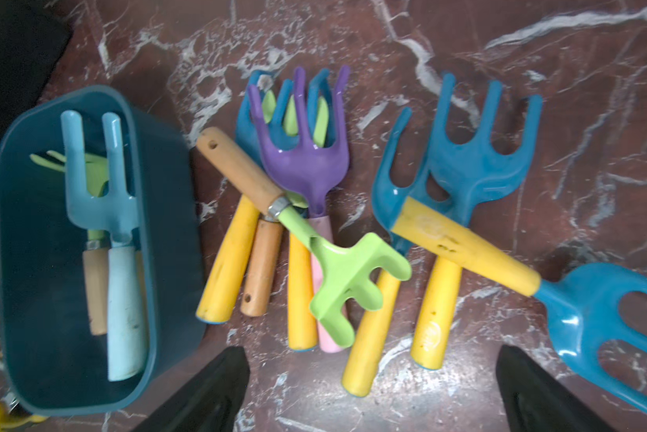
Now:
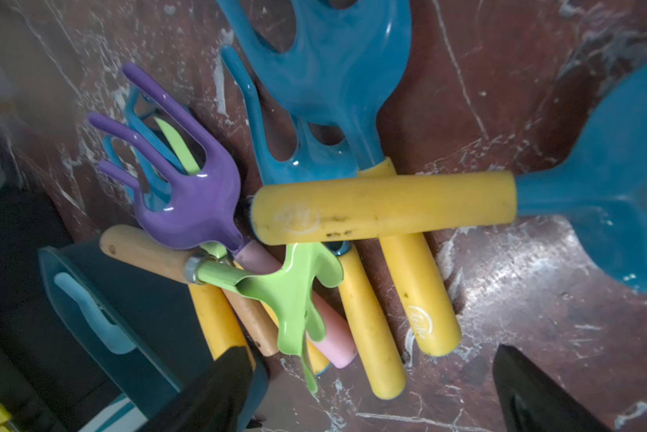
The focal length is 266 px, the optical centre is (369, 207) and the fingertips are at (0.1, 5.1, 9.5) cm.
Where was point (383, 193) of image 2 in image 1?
[482, 244]
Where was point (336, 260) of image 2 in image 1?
[406, 264]
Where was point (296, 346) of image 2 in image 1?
[320, 311]
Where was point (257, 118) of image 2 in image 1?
[390, 150]
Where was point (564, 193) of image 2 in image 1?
[557, 296]
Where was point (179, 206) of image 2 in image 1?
[293, 157]
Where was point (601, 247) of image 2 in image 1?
[556, 330]
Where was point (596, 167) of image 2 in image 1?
[570, 290]
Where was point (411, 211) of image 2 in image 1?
[491, 261]
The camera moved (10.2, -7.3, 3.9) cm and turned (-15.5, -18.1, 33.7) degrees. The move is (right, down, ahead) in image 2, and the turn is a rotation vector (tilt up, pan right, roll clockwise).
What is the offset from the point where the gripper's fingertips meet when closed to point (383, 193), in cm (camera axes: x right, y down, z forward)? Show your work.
Match in image 1: (482, 244)
Lens distortion: small
Corrected for the turn = (482, 244) rotated by (15.5, 18.1, -33.7) degrees = (582, 59)
Shift in x = 582 - 383 = 199 px
Pixels from centre = 582 - 369 = 213 px
Depth = (focal length * move right - pixels from centre * move ahead) / shift = (266 * 10.2 - 213 * 3.9) / 199 = (2713.2 - 830.7) / 199 = 1882.5 / 199 = 9.5 cm
Right of the camera = (x - centre x) * depth / focal length = (383 - 369) * 9.5 / 266 = 0.5 cm
Down from the camera = (y - centre y) * depth / focal length = (193 - 207) * 9.5 / 266 = -0.5 cm
From the fingertips = (right, down, depth) - fingertips = (0.5, -0.5, 9.5) - (0.1, 5.1, 9.5) = (0.4, -5.6, 0.0) cm
If I closed now, would that point be between the fingertips? no
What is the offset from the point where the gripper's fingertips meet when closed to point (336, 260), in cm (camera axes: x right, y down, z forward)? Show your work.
Match in image 1: (406, 264)
Lens distortion: small
Corrected for the turn = (406, 264) rotated by (15.5, 18.1, -33.7) degrees = (501, 138)
Shift in x = 501 - 336 = 165 px
Pixels from centre = 501 - 369 = 132 px
Depth = (focal length * move right - pixels from centre * move ahead) / shift = (266 * 10.2 - 132 * 3.9) / 165 = (2713.2 - 514.8) / 165 = 2198.4 / 165 = 13.3 cm
Right of the camera: about -1.7 cm
Down from the camera: about 2.5 cm
From the fingertips = (right, down, depth) - fingertips = (-1.7, 2.5, 13.3) - (0.1, 5.1, 9.5) = (-1.8, -2.6, 3.8) cm
If I closed now, would that point be between the fingertips? no
